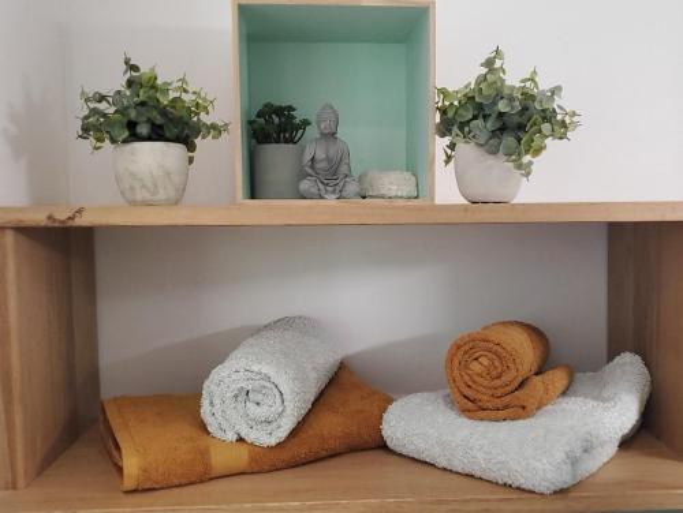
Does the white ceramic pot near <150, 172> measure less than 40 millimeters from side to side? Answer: No.
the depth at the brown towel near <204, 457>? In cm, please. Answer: 122 centimeters.
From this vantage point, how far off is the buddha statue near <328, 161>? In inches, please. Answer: 53 inches.
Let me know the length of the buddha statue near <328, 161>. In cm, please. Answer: 12 centimeters.
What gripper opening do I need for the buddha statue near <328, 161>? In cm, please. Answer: 6 centimeters.
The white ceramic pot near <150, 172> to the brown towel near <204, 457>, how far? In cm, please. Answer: 35 centimeters.
